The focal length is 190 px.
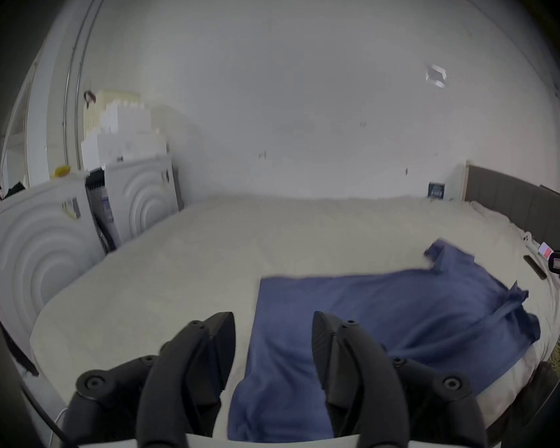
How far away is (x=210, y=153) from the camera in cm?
113.2

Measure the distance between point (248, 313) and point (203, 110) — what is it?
4.027 feet

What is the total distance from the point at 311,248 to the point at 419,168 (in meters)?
1.139

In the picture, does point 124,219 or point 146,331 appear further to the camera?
point 124,219

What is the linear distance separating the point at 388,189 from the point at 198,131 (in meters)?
1.324

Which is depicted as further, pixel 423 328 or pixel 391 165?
pixel 391 165

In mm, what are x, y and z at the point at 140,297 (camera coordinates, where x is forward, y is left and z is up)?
(337, 324, -169)

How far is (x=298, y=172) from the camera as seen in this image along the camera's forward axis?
1.147m

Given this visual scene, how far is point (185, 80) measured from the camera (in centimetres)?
92.7

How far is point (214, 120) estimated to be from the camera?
41.20 inches

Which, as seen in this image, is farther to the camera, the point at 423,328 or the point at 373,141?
the point at 373,141

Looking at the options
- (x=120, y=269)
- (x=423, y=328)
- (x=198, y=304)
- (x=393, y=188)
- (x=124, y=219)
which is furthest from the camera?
(x=393, y=188)

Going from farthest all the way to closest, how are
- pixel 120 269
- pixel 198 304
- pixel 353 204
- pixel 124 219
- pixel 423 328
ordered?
pixel 353 204 → pixel 124 219 → pixel 120 269 → pixel 198 304 → pixel 423 328

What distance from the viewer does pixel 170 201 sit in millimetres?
1053

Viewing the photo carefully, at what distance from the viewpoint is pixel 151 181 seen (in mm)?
862

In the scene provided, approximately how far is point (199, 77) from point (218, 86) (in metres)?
0.170

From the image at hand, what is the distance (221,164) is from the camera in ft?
3.793

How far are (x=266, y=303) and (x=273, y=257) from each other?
0.166 m

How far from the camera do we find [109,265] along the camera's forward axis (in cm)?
44.2

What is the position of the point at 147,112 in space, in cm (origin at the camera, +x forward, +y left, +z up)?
(80.6, 78.0, 68.0)

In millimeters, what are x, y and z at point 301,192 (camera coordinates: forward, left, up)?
(1192, -136, 202)

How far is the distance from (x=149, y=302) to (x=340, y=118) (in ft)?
4.085

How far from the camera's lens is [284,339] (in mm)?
270
